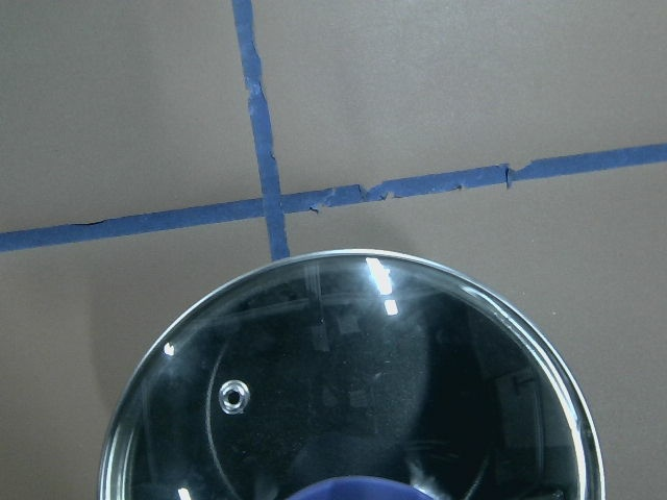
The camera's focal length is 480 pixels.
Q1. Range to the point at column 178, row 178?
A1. ~10.1 in.

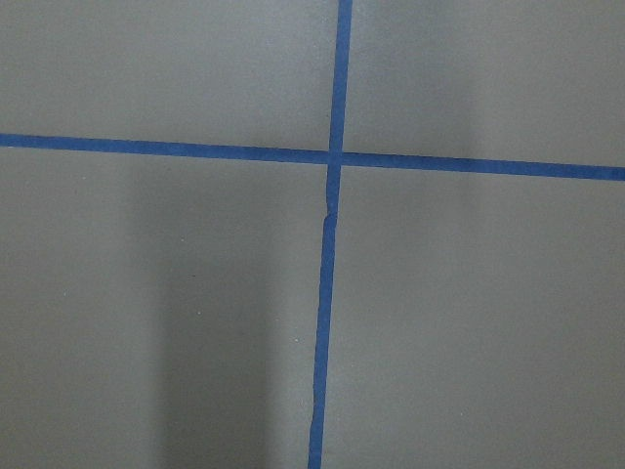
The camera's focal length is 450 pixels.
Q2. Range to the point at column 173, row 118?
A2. ~13.5 in.

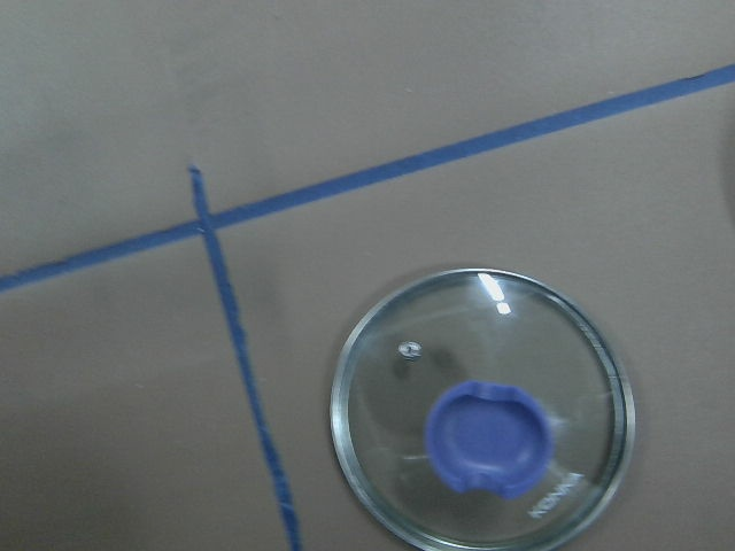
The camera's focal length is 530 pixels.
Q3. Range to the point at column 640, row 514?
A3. ~12.4 in.

